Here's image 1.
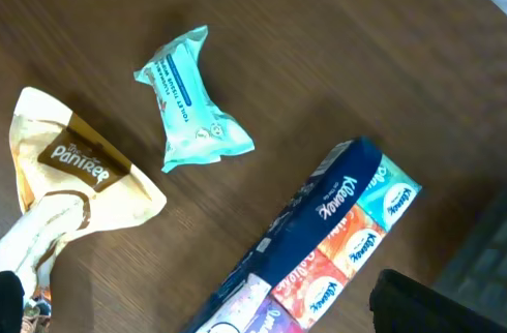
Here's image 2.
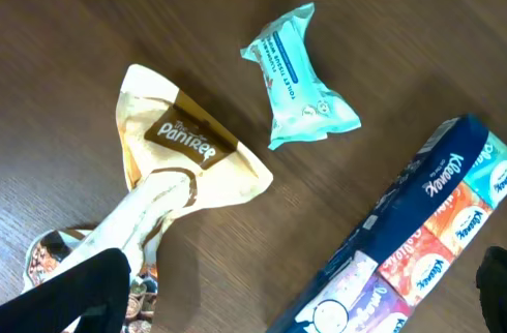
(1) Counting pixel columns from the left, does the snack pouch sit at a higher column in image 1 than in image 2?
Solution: no
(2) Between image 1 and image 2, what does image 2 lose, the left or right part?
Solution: right
